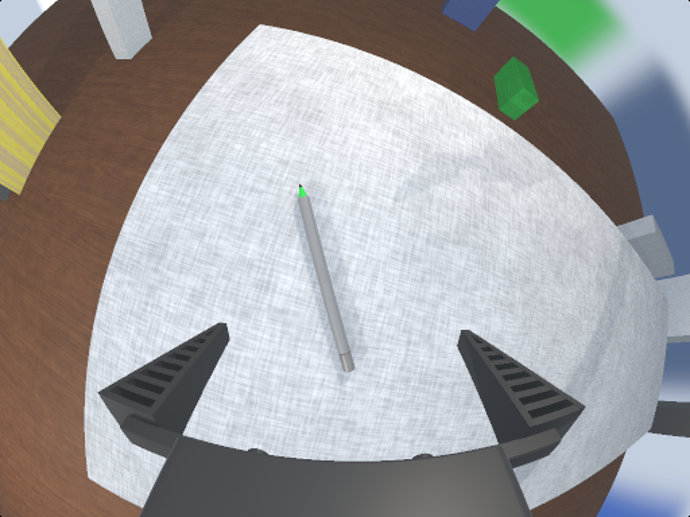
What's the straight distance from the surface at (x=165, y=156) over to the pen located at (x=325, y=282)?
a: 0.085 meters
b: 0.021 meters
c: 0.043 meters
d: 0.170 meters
d
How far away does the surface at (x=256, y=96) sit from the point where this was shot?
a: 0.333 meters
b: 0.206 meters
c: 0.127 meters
b
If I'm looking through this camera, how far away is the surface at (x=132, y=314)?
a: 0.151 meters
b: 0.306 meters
a
